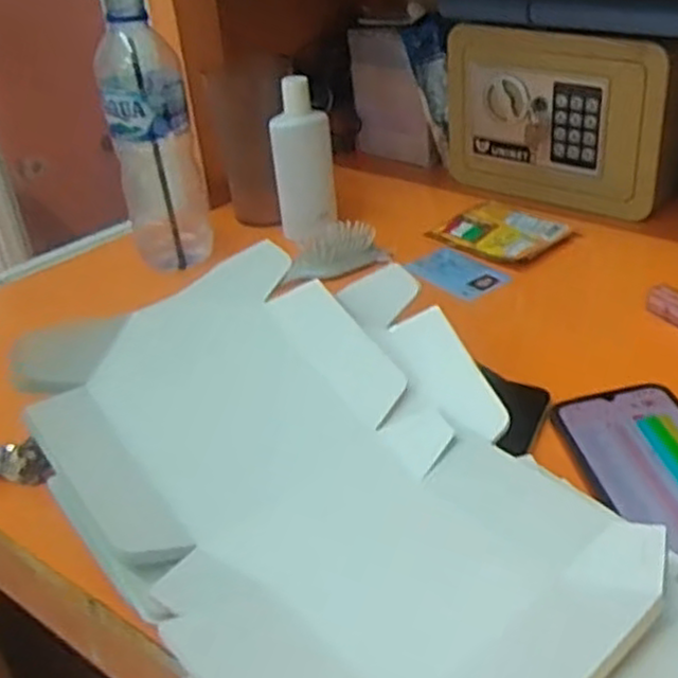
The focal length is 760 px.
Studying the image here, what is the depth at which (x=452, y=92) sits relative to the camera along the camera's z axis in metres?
0.756

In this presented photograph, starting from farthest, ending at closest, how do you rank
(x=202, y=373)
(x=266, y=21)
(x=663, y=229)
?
(x=266, y=21), (x=663, y=229), (x=202, y=373)

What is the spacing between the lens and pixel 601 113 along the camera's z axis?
654 millimetres

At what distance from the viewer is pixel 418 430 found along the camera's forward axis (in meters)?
0.421

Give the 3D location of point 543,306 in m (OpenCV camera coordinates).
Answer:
(0.159, -0.026, 0.569)

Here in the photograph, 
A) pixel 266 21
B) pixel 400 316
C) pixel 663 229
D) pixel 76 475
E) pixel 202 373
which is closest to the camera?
pixel 76 475

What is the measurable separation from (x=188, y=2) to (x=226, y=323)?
38.5cm

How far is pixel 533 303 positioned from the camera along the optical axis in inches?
22.56

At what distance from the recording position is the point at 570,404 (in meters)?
0.460

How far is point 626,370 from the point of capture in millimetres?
494

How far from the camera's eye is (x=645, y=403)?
451mm

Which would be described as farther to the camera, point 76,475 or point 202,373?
point 202,373

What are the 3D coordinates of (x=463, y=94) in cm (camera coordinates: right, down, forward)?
(12.8, -25.0, 74.5)

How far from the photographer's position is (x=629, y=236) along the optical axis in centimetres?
64.2

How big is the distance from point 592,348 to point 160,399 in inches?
11.35

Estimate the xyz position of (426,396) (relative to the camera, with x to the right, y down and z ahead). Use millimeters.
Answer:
(52, 32, 438)

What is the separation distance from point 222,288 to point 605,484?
0.811ft

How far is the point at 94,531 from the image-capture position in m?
0.376

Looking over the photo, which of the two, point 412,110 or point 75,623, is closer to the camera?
point 75,623

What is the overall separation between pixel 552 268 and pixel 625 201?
0.126 m

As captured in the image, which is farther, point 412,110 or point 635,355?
point 412,110

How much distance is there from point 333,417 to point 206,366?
75 mm

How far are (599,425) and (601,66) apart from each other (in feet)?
1.183
